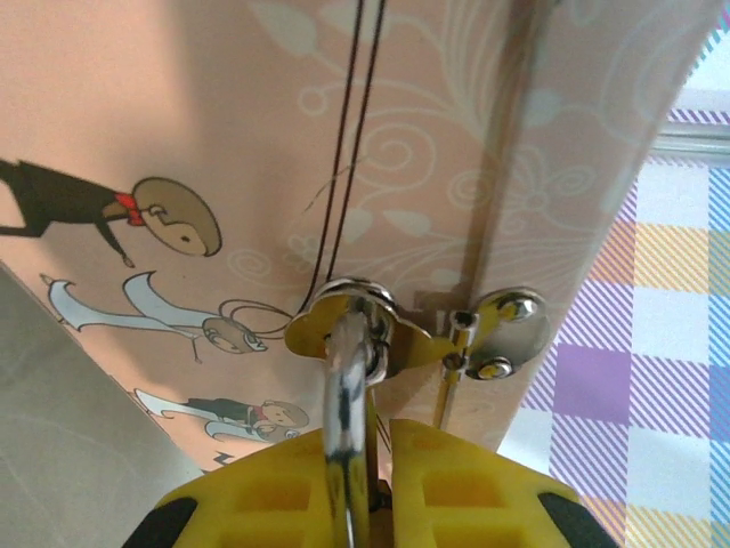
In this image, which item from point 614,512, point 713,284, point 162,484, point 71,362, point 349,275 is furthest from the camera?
point 713,284

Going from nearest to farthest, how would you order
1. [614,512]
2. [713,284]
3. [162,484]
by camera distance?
[162,484], [614,512], [713,284]

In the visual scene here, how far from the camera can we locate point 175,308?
0.08 m

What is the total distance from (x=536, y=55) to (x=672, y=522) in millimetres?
654

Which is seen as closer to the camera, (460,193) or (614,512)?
(460,193)

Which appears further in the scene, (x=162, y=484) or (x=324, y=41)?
(x=162, y=484)

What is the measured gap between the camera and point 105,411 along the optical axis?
129 mm

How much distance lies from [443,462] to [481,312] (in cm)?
2.5

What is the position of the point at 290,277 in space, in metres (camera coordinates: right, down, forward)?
(-0.010, 0.000, 0.067)

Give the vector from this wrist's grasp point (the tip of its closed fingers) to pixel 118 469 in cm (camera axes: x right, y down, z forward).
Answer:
(-7.6, 2.5, 4.5)

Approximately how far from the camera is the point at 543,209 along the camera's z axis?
0.180 feet

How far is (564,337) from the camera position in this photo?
0.58 m

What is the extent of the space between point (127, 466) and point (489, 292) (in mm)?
134

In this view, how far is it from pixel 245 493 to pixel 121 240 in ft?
0.14

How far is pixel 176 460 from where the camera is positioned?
17.2 cm

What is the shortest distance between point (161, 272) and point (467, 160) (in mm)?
48

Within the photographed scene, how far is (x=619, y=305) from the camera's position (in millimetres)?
577

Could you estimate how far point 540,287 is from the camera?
0.06 m

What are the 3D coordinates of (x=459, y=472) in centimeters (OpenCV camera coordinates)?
(1.6, 3.1, 7.0)

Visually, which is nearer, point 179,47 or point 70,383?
point 179,47

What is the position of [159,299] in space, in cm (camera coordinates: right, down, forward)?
(-3.4, 0.4, 7.5)

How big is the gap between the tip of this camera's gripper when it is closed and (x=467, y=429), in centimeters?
2.3

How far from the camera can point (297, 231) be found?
60 millimetres

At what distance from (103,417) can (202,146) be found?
110mm

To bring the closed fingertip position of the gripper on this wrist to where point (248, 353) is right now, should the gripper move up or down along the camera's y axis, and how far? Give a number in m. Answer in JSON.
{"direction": "up", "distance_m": 0.020}

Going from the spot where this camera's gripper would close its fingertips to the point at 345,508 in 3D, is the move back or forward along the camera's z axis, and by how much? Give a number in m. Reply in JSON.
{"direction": "back", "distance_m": 0.036}

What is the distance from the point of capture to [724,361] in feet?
1.78
